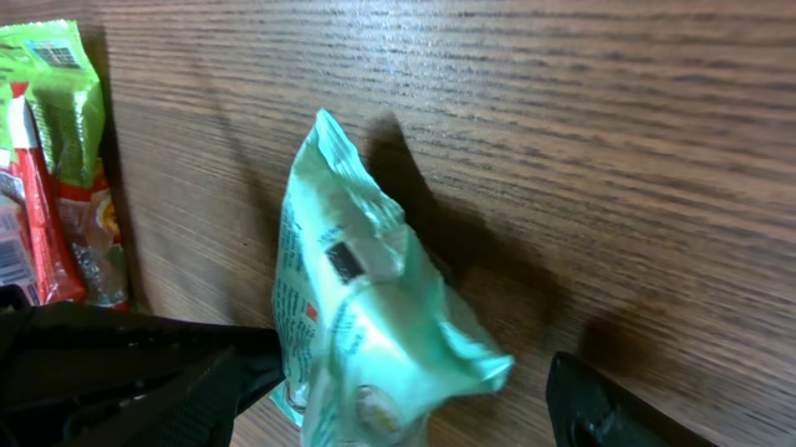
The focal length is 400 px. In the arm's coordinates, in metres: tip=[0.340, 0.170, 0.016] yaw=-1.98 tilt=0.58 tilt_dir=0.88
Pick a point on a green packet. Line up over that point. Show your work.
Green packet: pixel (388, 347)
Where the gripper would land: (393, 370)
Error right in the picture: about 0.005 m
Error up in the picture: about 0.014 m
Picture right, in the arm's axes = (cos(yaw), sin(yaw)) = (cos(-1.98), sin(-1.98)) = (-0.398, -0.917)
Picture up, in the arm's axes = (-sin(yaw), cos(yaw)) = (0.917, -0.398)
Move = error right * picture right + error up * picture up = 0.005 * (-0.398, -0.917) + 0.014 * (0.917, -0.398) = (0.011, -0.010) m
New position = tip + move = (0.340, 0.170) + (0.011, -0.010) = (0.351, 0.160) m
Distance to move = sqrt(0.011^2 + (-0.010)^2) = 0.015 m
Lined up to begin with (within 0.02 m)? 0.015 < 0.02, so yes
